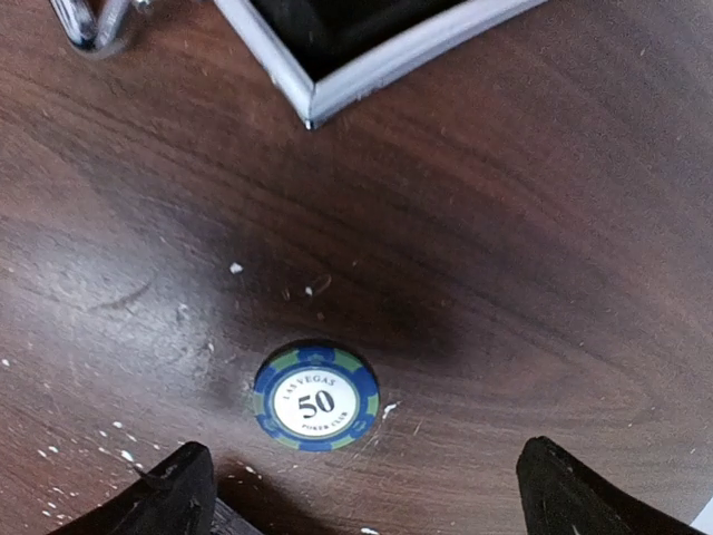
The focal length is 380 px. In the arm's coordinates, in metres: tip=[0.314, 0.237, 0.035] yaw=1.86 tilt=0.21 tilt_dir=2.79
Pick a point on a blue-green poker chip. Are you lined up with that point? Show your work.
Blue-green poker chip: at (323, 365)
Where the gripper would land: (357, 418)
Offset right in the picture ≈ -0.010 m
Offset up in the picture ≈ 0.021 m
Picture right, in the arm's axes = (cos(yaw), sin(yaw)) = (cos(1.86), sin(1.86)) = (-0.285, 0.958)
Picture up, in the arm's axes = (-sin(yaw), cos(yaw)) = (-0.958, -0.285)
Move = offset right · picture right + offset up · picture up = -0.010 · (-0.285, 0.958) + 0.021 · (-0.958, -0.285) = (-0.017, -0.016) m
Goal = tip + move = (0.314, 0.237) + (-0.017, -0.016) = (0.297, 0.221) m
Length of the move = √((-0.017)² + (-0.016)²) = 0.023 m
Lined up (within 0.02 m)? 0.023 ≥ 0.02, so no
